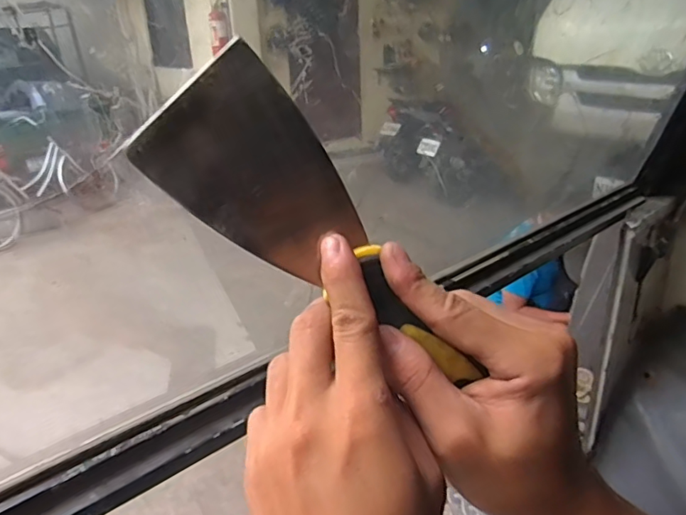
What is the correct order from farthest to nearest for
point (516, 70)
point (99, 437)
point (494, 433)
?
1. point (516, 70)
2. point (99, 437)
3. point (494, 433)

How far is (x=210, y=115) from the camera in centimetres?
20.8

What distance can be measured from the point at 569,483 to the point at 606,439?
2.429 ft

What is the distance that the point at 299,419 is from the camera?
19.1 cm

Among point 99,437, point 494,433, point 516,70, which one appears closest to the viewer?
point 494,433

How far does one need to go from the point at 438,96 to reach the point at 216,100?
0.898 meters

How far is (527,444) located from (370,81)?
103.2 centimetres

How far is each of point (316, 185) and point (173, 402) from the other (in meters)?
0.197

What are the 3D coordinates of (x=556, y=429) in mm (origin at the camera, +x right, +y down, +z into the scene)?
(83, 67, 210)

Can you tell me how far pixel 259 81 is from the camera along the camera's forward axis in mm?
209

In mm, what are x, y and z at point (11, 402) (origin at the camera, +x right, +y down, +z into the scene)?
(-473, 206, 746)

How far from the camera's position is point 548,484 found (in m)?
0.211

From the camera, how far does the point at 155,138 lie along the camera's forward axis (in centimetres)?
20.4

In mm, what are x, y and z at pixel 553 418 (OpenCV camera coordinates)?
(81, 62, 208)

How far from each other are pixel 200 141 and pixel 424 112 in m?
0.924

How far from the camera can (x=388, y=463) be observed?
0.604ft

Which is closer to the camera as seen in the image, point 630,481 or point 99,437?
point 99,437

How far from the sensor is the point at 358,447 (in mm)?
183

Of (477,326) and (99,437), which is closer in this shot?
(477,326)

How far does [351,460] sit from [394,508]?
2.1 cm

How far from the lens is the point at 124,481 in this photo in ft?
1.020

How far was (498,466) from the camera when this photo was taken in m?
0.207

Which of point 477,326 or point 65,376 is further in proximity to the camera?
point 65,376
